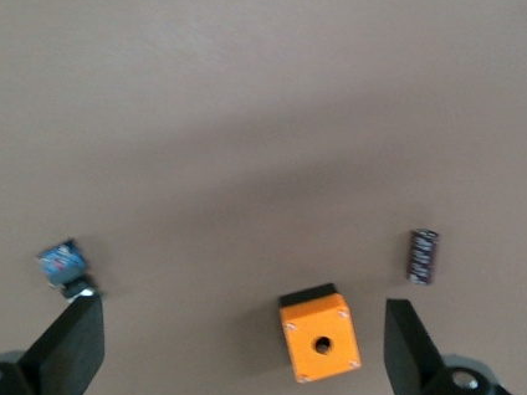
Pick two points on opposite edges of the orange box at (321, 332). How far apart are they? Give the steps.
Actual span ≈ 7.6 cm
Edge pixels: (286, 341), (353, 324)
Apparent span = √((353 - 286)² + (341 - 324)²) = 69 px
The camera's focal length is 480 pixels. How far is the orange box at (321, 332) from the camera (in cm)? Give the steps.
Depth = focal length × actual span / apparent span = 480 × 7.6 / 69 = 52.9 cm
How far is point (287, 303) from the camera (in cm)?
57.1
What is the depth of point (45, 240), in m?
0.54
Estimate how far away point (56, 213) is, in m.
0.54
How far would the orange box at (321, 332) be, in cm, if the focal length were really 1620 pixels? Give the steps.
Depth = focal length × actual span / apparent span = 1620 × 7.6 / 69 = 178.4 cm
